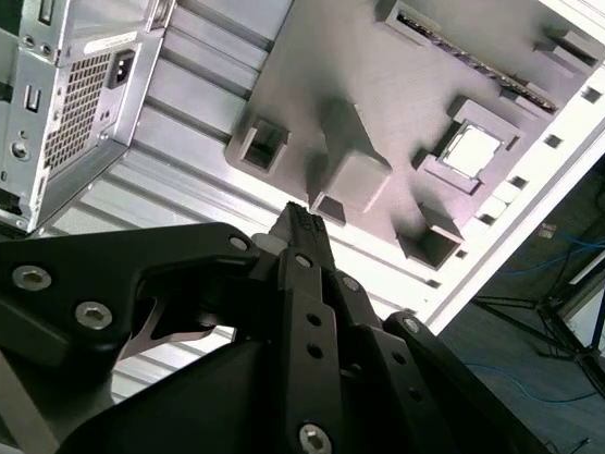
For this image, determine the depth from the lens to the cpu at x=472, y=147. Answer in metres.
I'd say 0.335 metres.
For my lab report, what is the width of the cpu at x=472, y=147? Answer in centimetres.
It measures about 3.5 centimetres.
